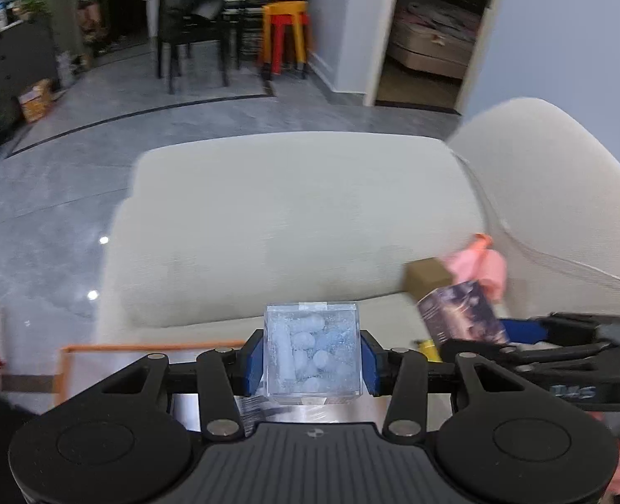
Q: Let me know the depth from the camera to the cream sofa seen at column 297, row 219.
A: About 39.4 centimeters
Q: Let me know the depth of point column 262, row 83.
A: About 188.6 centimeters
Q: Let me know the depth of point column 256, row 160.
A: About 39.9 centimeters
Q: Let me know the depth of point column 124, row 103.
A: About 170.2 centimeters
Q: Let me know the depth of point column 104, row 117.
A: About 156.7 centimeters
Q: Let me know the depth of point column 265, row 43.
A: About 176.9 centimeters
